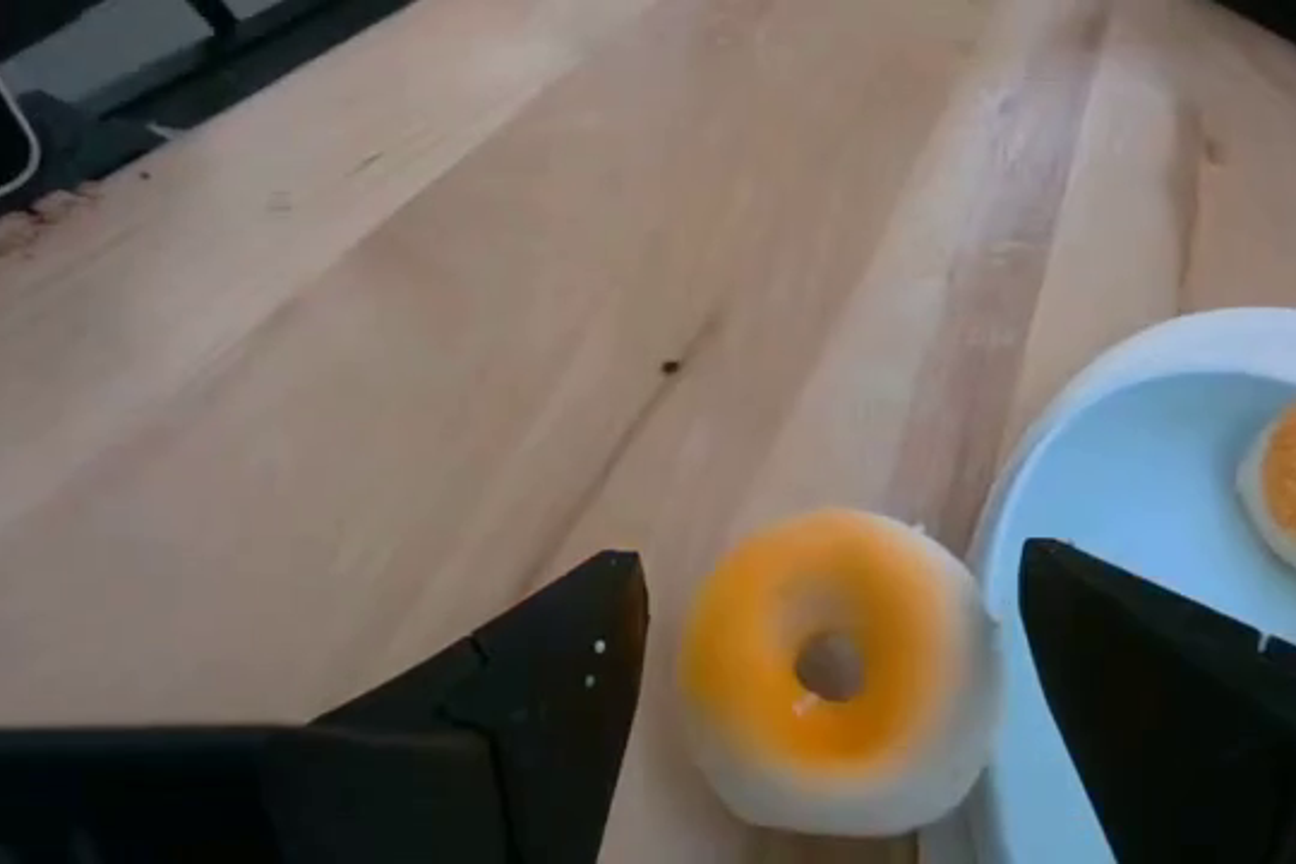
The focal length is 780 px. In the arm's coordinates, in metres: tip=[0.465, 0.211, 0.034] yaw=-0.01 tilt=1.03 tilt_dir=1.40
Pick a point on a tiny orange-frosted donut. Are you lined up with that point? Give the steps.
Tiny orange-frosted donut: pixel (829, 668)
Where the gripper would land if lowered straight down: (835, 568)
Error right in the picture ~ 0.001 m
Error up in the picture ~ -0.012 m
Picture right, in the arm's axes = (cos(yaw), sin(yaw)) = (cos(-0.01), sin(-0.01)) = (1.000, -0.010)
Picture up, in the arm's axes = (-sin(yaw), cos(yaw)) = (0.010, 1.000)
Move = error right * picture right + error up * picture up = 0.001 * (1.000, -0.010) + (-0.012) * (0.010, 1.000) = (0.001, -0.012) m
Goal = tip + move = (0.465, 0.211) + (0.001, -0.012) = (0.466, 0.199) m
Distance to move = sqrt(0.001**2 + (-0.012)**2) = 0.012 m
Lined up (within 0.02 m)? 0.012 < 0.02, so yes
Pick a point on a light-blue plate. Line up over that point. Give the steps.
Light-blue plate: pixel (1074, 481)
Where the gripper would land if lowered straight down: (835, 568)
Error right in the picture ~ 0.056 m
Error up in the picture ~ 0.033 m
Picture right, in the arm's axes = (cos(yaw), sin(yaw)) = (cos(-0.01), sin(-0.01)) = (1.000, -0.010)
Picture up, in the arm's axes = (-sin(yaw), cos(yaw)) = (0.010, 1.000)
Move = error right * picture right + error up * picture up = 0.056 * (1.000, -0.010) + 0.033 * (0.010, 1.000) = (0.056, 0.032) m
Goal = tip + move = (0.465, 0.211) + (0.056, 0.032) = (0.521, 0.243) m
Distance to move = sqrt(0.056**2 + 0.032**2) = 0.064 m
Already lined up (within 0.02 m)? 0.064 >= 0.02, so no
